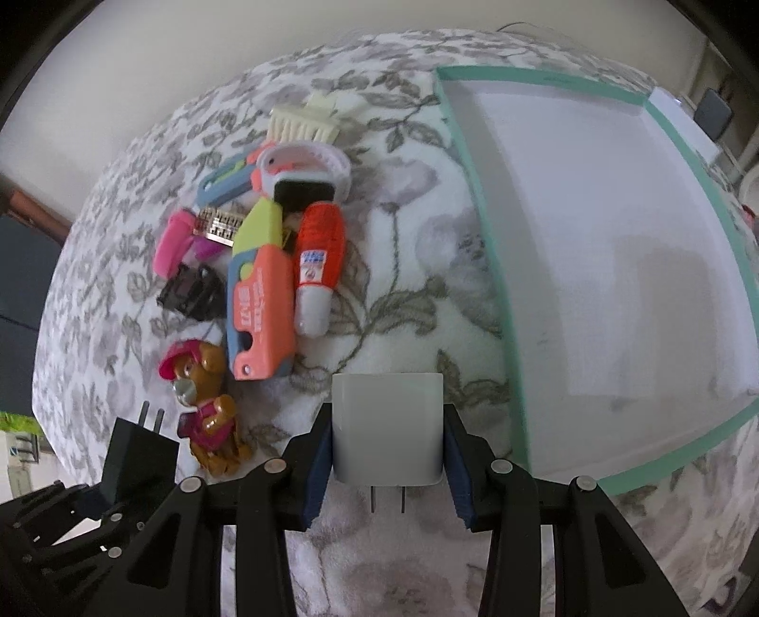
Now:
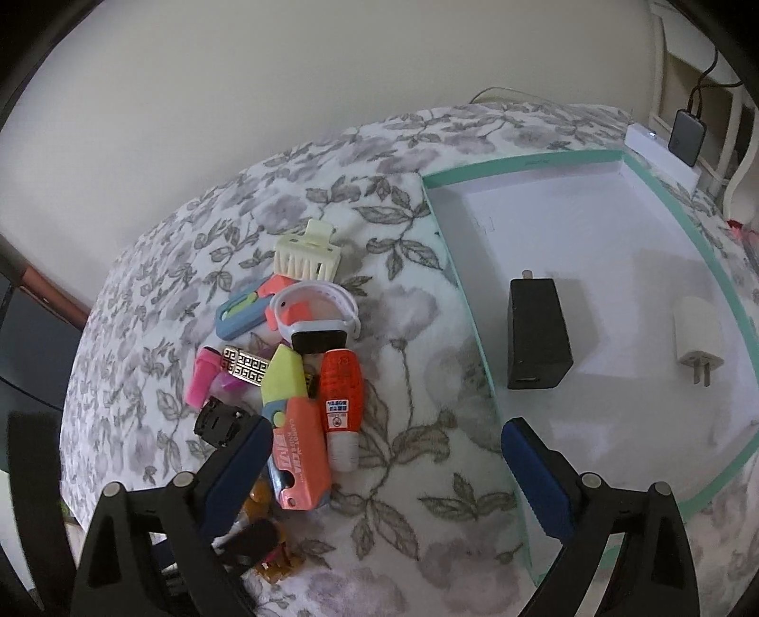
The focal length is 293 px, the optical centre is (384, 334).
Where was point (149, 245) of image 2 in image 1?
[141, 145]
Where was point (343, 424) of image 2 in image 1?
[316, 277]
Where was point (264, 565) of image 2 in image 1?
[210, 454]
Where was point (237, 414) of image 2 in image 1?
[203, 272]
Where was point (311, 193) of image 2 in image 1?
[317, 82]
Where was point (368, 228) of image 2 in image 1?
[372, 110]
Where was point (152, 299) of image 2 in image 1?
[137, 191]
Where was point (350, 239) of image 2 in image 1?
[352, 118]
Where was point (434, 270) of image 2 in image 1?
[437, 147]
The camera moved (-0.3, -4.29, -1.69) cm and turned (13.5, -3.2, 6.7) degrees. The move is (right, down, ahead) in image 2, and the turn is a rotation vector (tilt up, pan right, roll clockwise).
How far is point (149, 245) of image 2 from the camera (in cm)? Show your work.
Match in image 1: (141, 145)
Lens distortion: too large to triangulate
Estimated depth ≈ 46.2 cm
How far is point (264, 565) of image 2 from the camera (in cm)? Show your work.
Match in image 1: (210, 454)
Lens distortion: too large to triangulate
Estimated depth ≈ 13.4 cm
